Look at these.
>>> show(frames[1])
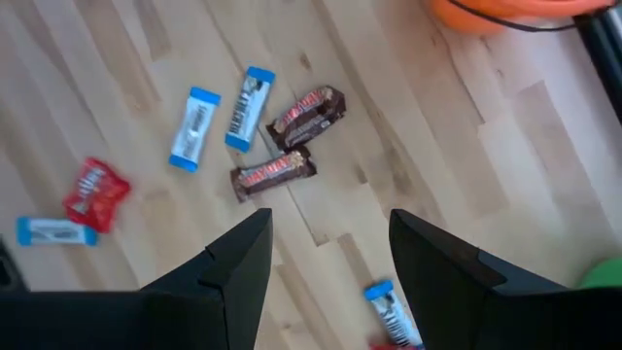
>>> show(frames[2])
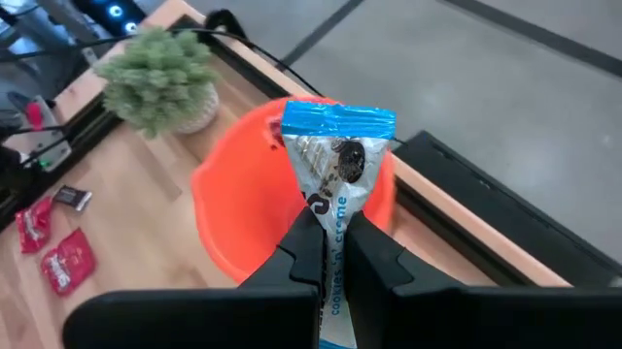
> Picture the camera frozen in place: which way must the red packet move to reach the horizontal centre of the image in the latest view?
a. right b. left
a
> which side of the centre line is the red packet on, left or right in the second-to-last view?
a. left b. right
a
